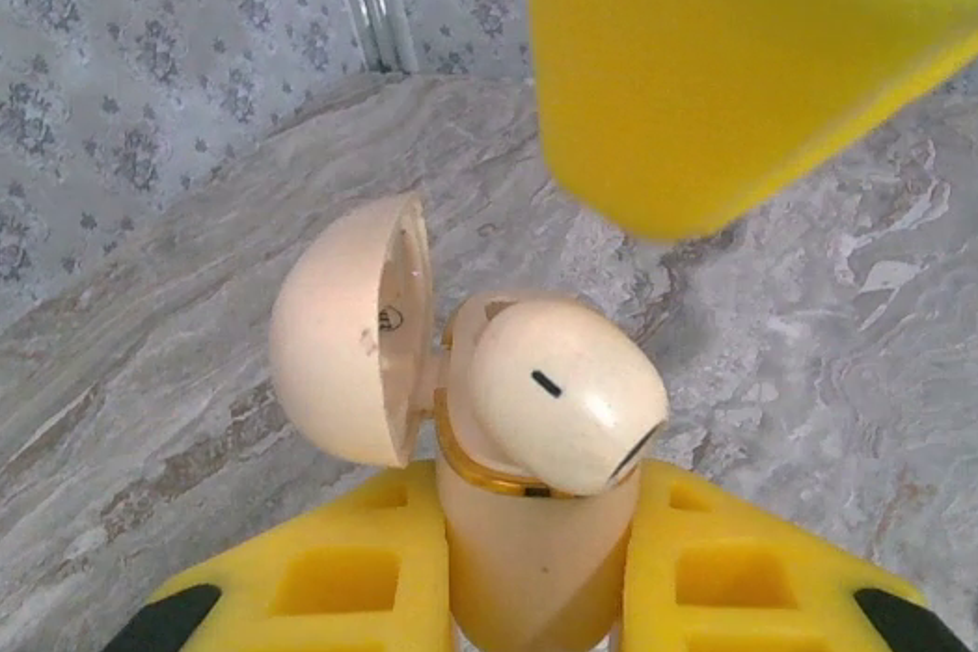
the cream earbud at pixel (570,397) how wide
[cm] 2 centimeters
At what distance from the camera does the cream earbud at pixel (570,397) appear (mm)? 60 millimeters
